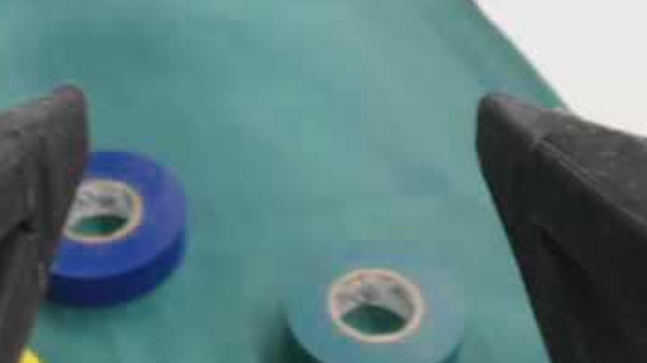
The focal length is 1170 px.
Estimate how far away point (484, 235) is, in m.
0.52
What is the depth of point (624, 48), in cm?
207.2
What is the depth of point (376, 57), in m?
0.62
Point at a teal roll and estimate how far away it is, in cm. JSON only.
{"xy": [372, 312], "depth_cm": 48.6}
